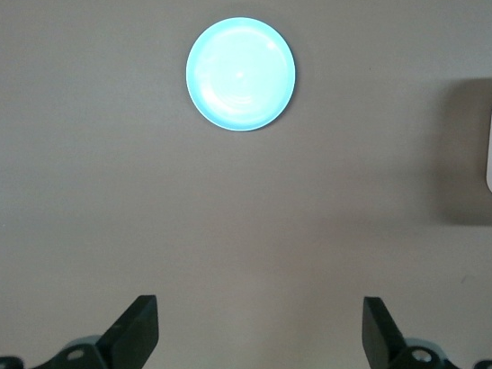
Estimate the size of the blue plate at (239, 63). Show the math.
Actual size ≈ 18.5 cm
Edge pixels: (240, 18), (240, 130)
Size in pixels = 130 − 18 = 112 px
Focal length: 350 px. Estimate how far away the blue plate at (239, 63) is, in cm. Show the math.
Depth = focal length × actual size / size in pixels = 350 × 18.5 / 112 = 57.8 cm
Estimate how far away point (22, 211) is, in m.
0.662
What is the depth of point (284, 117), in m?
0.612
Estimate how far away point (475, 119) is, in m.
0.596
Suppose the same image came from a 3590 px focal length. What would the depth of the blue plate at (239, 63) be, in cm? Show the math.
Depth = focal length × actual size / size in pixels = 3590 × 18.5 / 112 = 593.0 cm
